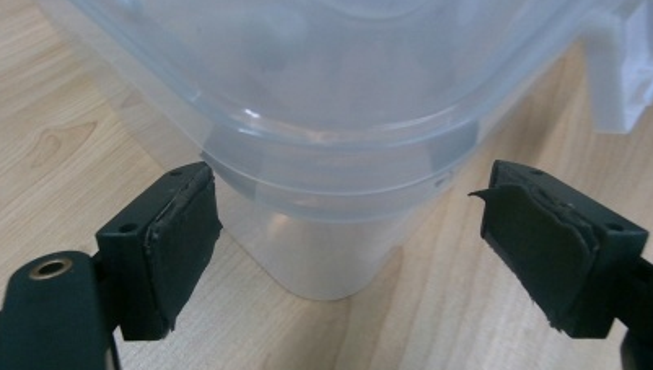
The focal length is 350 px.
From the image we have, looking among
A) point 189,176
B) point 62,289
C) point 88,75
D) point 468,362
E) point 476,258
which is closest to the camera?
point 62,289

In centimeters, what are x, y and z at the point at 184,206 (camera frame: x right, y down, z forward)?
(-3.3, 0.5, 8.1)

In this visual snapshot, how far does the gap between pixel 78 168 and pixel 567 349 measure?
240 millimetres

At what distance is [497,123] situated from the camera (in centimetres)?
20.3

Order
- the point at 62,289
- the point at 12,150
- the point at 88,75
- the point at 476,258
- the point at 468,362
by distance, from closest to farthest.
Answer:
the point at 62,289 < the point at 468,362 < the point at 476,258 < the point at 12,150 < the point at 88,75

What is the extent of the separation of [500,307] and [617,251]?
93mm

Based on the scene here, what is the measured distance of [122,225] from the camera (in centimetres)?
6.8

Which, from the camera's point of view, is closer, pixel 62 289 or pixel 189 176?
pixel 62 289

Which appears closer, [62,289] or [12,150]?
[62,289]

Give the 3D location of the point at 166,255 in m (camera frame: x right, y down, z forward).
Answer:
(-0.034, 0.015, 0.074)

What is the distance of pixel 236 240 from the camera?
0.529ft

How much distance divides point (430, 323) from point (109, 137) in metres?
0.187

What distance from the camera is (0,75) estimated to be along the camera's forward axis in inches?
8.44

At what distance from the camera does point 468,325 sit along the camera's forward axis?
14.5 cm

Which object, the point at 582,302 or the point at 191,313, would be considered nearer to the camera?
the point at 582,302

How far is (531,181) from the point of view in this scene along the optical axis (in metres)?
0.087

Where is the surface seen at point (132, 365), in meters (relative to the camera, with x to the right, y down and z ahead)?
(-0.074, 0.069, 0.134)

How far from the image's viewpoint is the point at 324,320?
0.145 metres

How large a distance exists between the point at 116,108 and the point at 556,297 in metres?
0.223

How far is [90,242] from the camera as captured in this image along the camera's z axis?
159 millimetres

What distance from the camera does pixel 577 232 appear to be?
0.232ft

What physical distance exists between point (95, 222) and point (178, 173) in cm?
10.0

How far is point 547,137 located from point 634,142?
4.9cm
